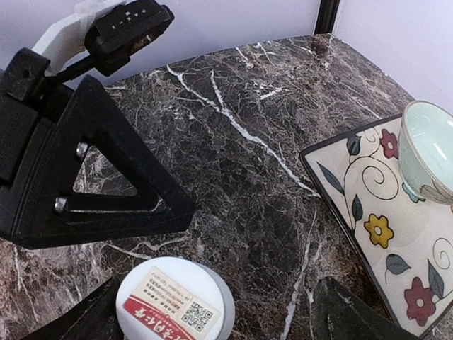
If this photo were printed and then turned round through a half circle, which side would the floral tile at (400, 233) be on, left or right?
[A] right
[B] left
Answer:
B
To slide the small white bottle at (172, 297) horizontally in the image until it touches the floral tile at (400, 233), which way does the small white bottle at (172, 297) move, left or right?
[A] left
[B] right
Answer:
B
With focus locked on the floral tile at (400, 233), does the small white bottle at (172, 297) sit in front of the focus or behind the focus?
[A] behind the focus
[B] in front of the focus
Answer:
B
